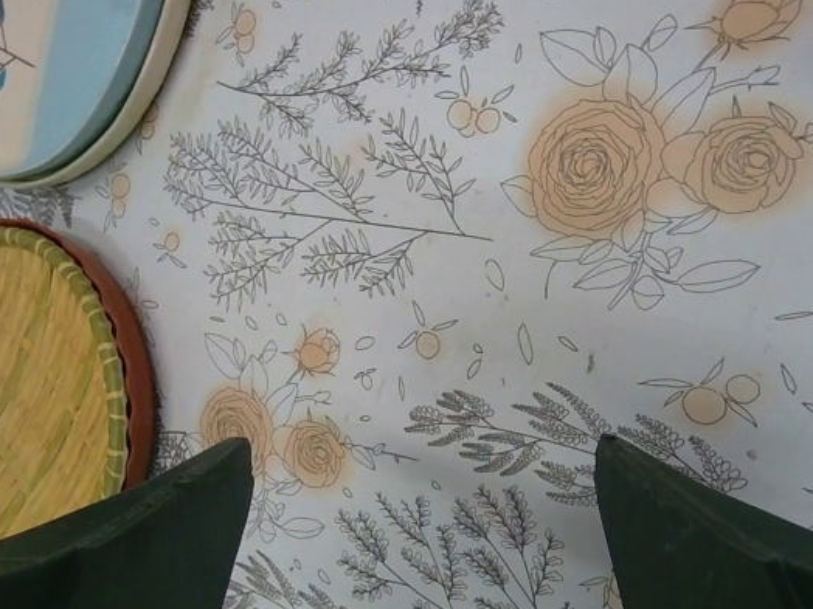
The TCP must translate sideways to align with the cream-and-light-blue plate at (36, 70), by 0.175 meters to the left.
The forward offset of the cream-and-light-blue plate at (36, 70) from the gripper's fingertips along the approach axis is 0.195 meters.
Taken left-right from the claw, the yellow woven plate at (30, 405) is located 0.197 meters to the left.
